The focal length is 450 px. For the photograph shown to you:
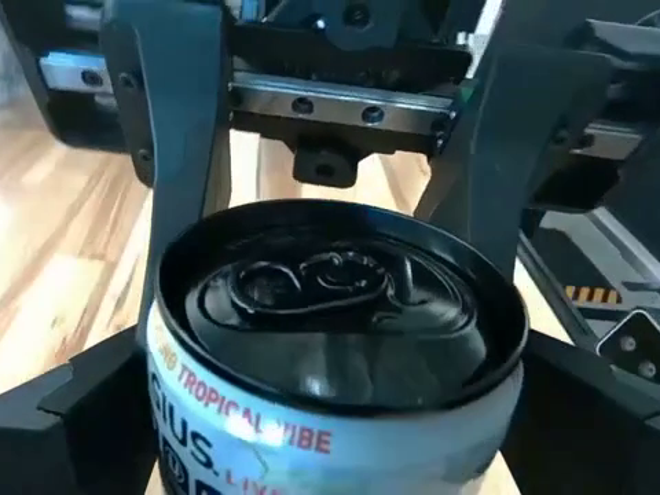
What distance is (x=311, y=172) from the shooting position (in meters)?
0.144

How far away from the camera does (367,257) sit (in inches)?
3.49

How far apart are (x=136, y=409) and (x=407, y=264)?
0.186ft

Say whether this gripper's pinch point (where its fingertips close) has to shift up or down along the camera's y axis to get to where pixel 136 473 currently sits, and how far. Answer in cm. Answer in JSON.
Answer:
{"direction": "down", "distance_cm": 2.0}

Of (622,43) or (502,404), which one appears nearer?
(502,404)

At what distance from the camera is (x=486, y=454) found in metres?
0.067

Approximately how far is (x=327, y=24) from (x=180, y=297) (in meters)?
0.081

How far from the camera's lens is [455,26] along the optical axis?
0.405 ft

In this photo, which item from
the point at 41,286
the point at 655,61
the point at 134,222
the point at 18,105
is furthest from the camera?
the point at 18,105

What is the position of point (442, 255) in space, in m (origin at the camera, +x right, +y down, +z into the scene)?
(0.022, 0.002, 0.093)

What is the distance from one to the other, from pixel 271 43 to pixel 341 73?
20 millimetres

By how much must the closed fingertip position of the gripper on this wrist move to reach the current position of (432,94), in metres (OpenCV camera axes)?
(0.028, -0.062, 0.014)

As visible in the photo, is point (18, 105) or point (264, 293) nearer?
point (264, 293)

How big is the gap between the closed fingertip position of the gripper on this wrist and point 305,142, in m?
0.058

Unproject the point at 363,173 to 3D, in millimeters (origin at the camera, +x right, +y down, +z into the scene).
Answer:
(35, -79, 484)

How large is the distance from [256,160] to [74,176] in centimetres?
17.2

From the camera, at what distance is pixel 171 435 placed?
0.215 feet

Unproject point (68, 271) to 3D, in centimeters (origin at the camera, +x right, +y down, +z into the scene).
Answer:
(-17.3, 1.6, 27.8)

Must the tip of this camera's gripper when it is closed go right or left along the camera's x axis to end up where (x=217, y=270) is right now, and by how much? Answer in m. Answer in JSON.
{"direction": "left", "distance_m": 0.021}

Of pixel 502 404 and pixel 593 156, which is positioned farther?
pixel 593 156

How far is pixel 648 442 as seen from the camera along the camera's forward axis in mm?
61

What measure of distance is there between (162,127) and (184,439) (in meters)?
0.066

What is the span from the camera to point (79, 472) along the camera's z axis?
5.7 centimetres

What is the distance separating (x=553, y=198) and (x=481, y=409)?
102mm

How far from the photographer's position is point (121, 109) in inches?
4.06

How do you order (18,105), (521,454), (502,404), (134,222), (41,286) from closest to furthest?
(502,404), (521,454), (41,286), (134,222), (18,105)

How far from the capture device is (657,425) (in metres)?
0.061
